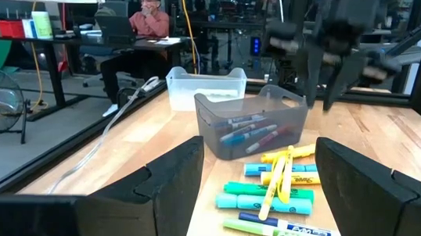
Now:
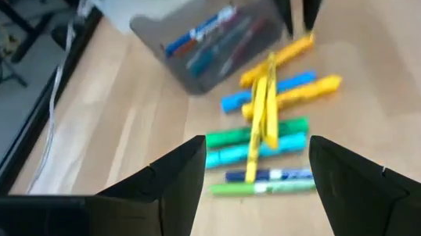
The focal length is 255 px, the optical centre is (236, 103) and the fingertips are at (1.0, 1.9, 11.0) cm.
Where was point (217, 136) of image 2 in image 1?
[237, 185]
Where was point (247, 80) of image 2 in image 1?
[268, 158]
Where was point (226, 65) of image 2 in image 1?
[254, 145]
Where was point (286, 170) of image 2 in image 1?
[291, 223]
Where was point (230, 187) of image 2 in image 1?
[241, 224]
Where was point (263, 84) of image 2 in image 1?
[282, 161]
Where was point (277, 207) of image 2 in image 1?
out of view
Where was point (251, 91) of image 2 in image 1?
[271, 164]
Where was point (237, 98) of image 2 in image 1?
[259, 166]
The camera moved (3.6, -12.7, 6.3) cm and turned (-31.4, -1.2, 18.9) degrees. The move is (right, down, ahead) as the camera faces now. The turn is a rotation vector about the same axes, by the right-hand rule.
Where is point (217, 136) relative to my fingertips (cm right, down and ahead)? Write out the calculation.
Same point in image 1: (237, 185)
Lens distortion: small
With the camera's turn undone = (237, 185) rotated by (31.4, 1.2, -18.9) degrees = (245, 38)
Parallax in y = 38 - 136 = -98 px
Pixels from centre = 38 - 103 = -65 px
Depth = (focal length * move down - pixels from centre * move ahead) / parallax = (255 * (-12.7) - (-65) * 6.3) / (-98) = (-3238.5 - (-409.5)) / (-98) = -2829 / (-98) = 28.9 cm
Right of the camera = (x - centre x) * depth / focal length = (217 - 236) * 28.9 / 255 = -2.2 cm
Down from the camera = (y - centre y) * depth / focal length = (136 - 103) * 28.9 / 255 = 3.7 cm
Offset = (right, down, depth) - fingertips = (-2.2, 3.7, 28.9) - (1.0, 1.9, 11.0) = (-3.2, 1.8, 17.9) cm
Between the fingers? no
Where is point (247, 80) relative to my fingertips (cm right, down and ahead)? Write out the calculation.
Same point in image 1: (268, 158)
Lens distortion: small
With the camera's turn undone = (268, 158) rotated by (31.4, 1.2, -18.9) degrees = (268, 1)
Parallax in y = 1 - 80 = -79 px
Pixels from centre = 1 - 103 = -102 px
Depth = (focal length * move down - pixels from centre * move ahead) / parallax = (255 * (-12.7) - (-102) * 6.3) / (-79) = (-3238.5 - (-642.6)) / (-79) = -2595.9 / (-79) = 32.9 cm
Right of the camera = (x - centre x) * depth / focal length = (247 - 236) * 32.9 / 255 = 1.4 cm
Down from the camera = (y - centre y) * depth / focal length = (80 - 103) * 32.9 / 255 = -3.0 cm
Offset = (right, down, depth) - fingertips = (1.4, -3.0, 32.9) - (1.0, 1.9, 11.0) = (0.4, -4.9, 21.9) cm
Between the fingers? no
